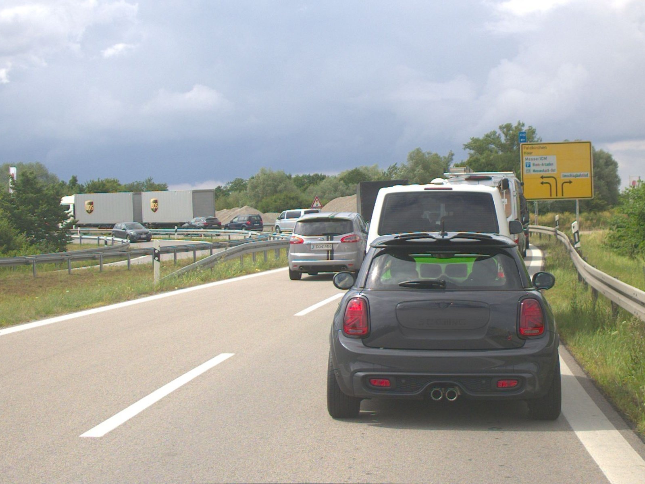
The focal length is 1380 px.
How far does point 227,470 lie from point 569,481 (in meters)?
2.04

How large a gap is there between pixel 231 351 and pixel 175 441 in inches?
252

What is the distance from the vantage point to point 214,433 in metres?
9.92

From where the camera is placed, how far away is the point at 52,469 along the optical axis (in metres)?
8.47

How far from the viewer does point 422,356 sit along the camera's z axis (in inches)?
394

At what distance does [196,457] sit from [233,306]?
15.2 metres

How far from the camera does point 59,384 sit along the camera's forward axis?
1279 cm

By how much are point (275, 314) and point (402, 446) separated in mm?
12358

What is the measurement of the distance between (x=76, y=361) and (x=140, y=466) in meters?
6.68

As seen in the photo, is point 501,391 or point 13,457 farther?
point 501,391

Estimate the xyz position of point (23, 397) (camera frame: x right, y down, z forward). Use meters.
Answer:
(-2.60, 1.33, 11.94)

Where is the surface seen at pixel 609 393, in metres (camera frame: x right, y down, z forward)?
(2.51, 1.32, 12.14)

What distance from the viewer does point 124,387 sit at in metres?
12.6

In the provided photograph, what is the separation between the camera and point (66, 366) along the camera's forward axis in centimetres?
1459

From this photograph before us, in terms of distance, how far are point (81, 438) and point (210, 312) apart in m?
12.5

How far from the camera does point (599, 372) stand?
1346 cm

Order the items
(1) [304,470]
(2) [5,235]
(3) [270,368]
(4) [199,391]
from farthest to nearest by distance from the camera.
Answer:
(2) [5,235], (3) [270,368], (4) [199,391], (1) [304,470]

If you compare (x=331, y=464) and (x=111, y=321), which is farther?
(x=111, y=321)

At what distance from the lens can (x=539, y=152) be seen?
7878cm

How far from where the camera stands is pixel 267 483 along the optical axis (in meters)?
7.98

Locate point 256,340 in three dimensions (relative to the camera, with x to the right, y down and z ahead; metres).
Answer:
(-0.83, 1.22, 17.37)

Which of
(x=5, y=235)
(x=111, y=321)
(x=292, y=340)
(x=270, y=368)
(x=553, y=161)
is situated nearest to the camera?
(x=270, y=368)
